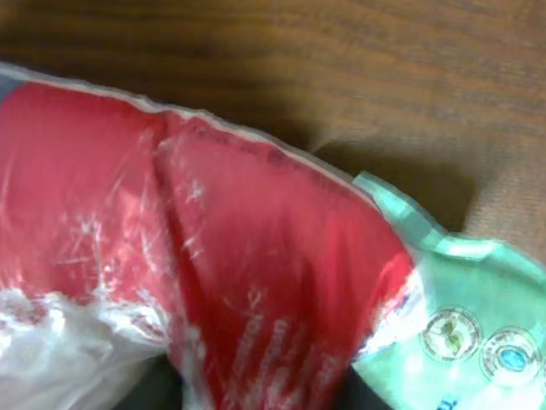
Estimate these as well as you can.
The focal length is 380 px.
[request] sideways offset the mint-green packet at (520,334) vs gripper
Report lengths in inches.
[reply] For the mint-green packet at (520,334): 2.7 in to the right.
